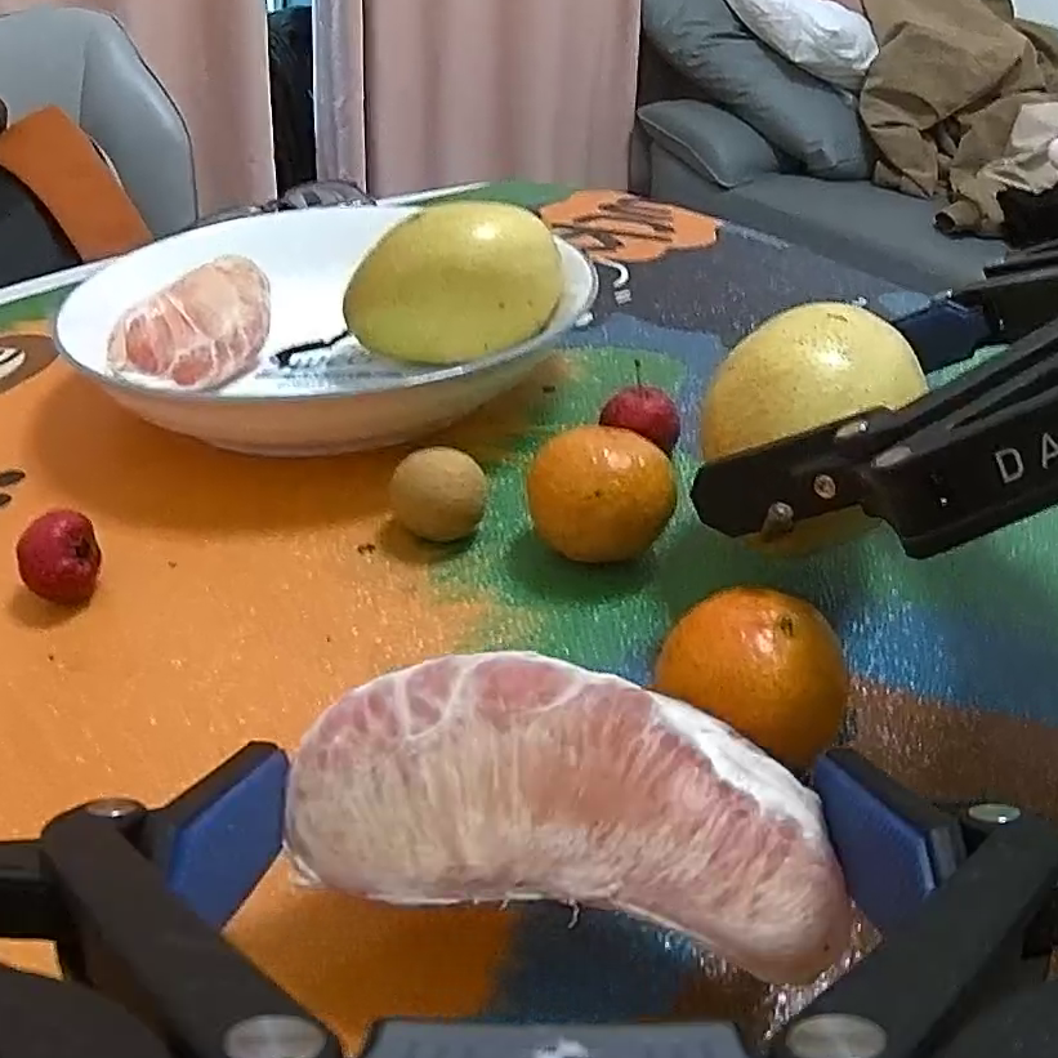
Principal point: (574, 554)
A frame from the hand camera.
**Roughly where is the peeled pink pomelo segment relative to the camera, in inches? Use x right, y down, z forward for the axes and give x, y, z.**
0.1, 1.5, 5.2

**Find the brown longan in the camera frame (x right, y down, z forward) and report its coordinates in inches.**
-1.2, -0.5, 10.2

